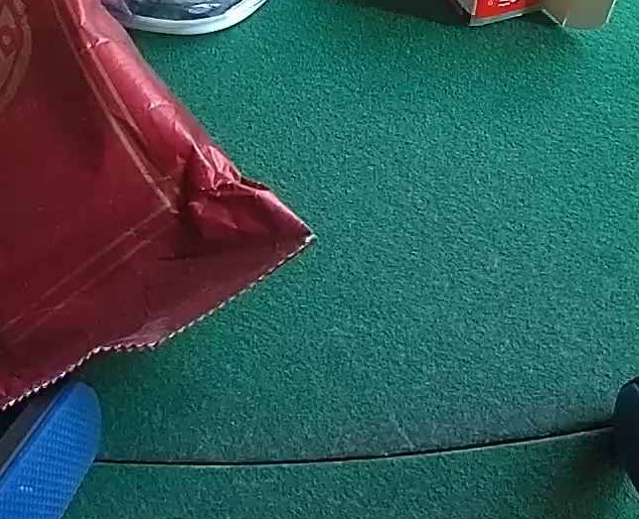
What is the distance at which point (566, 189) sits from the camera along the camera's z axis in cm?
13.8

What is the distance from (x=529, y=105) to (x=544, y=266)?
0.155 ft

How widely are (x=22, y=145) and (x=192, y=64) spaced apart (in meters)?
0.07

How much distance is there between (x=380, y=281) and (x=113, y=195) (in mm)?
58

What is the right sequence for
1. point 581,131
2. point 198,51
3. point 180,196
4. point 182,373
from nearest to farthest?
1. point 180,196
2. point 182,373
3. point 581,131
4. point 198,51

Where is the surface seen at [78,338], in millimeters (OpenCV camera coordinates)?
(-44, 15, 107)

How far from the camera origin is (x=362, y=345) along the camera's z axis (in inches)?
4.90

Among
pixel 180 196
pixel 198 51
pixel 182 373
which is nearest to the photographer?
pixel 180 196

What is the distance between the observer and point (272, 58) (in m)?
0.16

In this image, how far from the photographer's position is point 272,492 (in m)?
0.11

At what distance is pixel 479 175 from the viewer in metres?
0.14

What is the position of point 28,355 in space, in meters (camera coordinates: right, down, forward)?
(-0.056, 0.019, 0.109)

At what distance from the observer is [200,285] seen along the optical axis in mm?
103

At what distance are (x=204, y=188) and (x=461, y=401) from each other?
6.4cm

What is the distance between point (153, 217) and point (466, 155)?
0.257 ft

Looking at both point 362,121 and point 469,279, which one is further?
point 362,121

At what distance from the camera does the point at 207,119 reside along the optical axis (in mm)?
155

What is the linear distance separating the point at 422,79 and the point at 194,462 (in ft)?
0.36

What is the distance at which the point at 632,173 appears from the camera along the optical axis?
139 millimetres

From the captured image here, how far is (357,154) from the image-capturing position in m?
0.15

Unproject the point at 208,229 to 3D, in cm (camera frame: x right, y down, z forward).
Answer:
(-1.9, -0.5, 10.3)

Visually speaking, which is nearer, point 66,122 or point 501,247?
point 66,122

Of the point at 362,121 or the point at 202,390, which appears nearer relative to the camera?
the point at 202,390
